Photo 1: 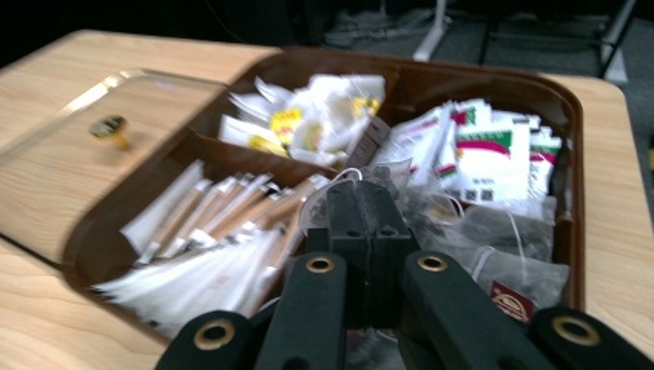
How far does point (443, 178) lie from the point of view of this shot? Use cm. 20.4
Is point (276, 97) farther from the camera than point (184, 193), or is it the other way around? point (276, 97)
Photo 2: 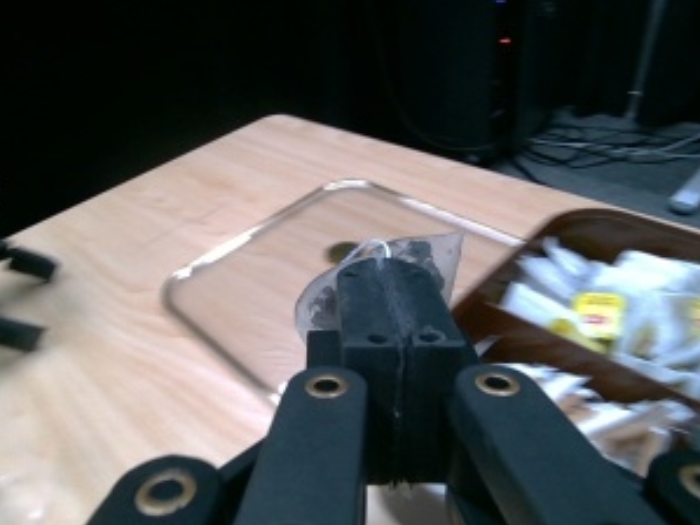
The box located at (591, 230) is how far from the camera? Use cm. 36.7
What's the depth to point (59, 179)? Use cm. 117.2
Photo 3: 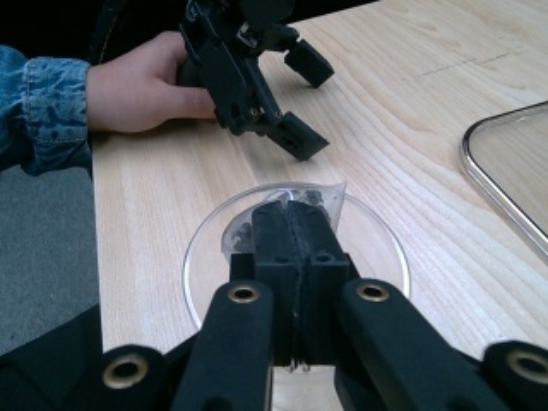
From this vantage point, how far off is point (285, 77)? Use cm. 35.3
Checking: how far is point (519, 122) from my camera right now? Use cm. 29.0
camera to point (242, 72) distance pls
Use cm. 23.2
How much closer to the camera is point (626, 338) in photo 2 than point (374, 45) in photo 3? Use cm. 9.4
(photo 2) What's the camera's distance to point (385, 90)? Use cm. 165.4
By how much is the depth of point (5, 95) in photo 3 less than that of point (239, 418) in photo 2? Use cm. 8.1
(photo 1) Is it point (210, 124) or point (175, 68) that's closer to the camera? point (210, 124)
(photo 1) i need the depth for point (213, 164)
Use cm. 25.7
